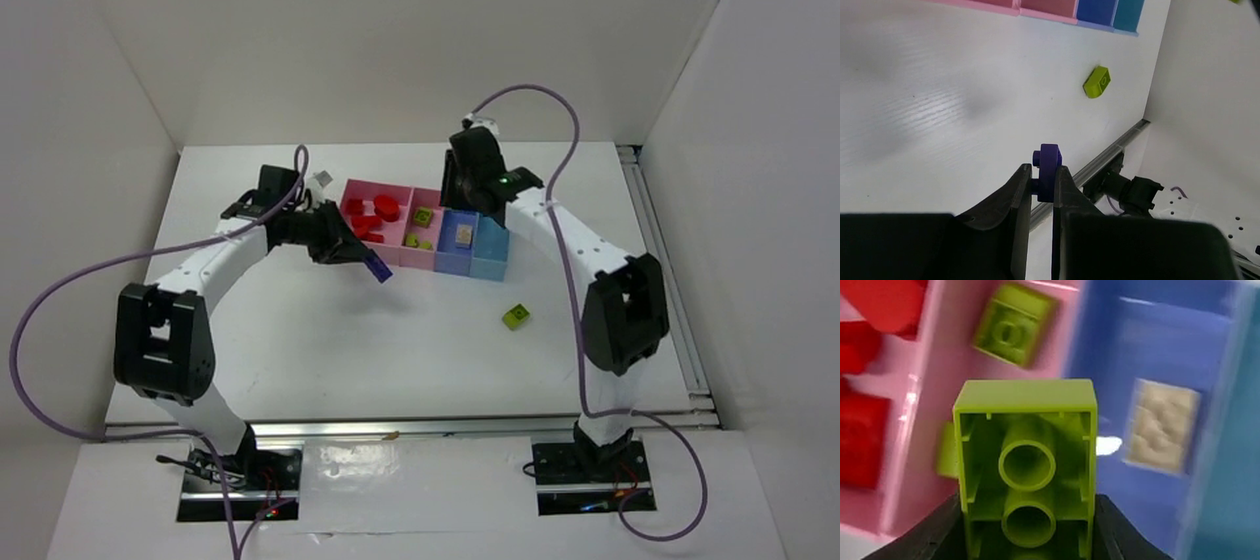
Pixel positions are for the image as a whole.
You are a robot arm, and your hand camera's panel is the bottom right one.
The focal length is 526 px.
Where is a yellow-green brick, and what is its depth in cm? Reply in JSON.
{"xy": [1024, 501], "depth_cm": 12.2}
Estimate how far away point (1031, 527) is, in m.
0.129
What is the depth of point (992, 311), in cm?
30.9
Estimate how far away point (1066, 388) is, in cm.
12.6
